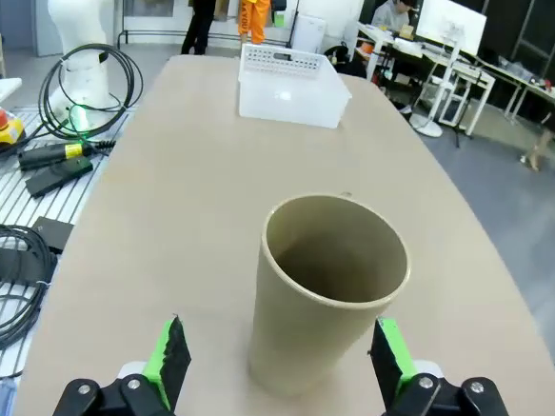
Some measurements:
the point at (24, 374) z distance from camera - 22.0 cm.
the point at (329, 184) z-depth - 51.0 cm.
the point at (174, 241) ↔ the point at (161, 226) distance - 2.9 cm.
more distant of the point at (433, 52) / the point at (13, 283) - The point at (433, 52).
farther of the point at (161, 226) and the point at (516, 62) - The point at (516, 62).
the point at (174, 241) depth - 37.6 cm.
